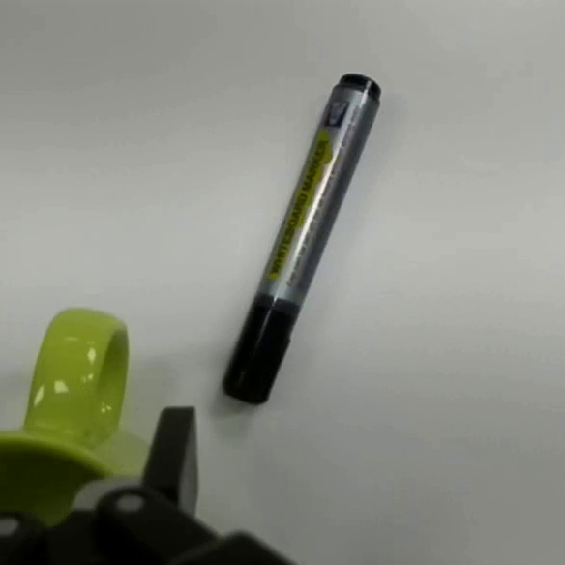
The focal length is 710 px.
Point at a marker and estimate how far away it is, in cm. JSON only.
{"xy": [346, 122], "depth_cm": 26.4}
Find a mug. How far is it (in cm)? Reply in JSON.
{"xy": [15, 470], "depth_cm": 22.2}
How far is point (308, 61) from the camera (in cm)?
27.4
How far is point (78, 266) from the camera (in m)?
0.266
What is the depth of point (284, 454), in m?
0.267
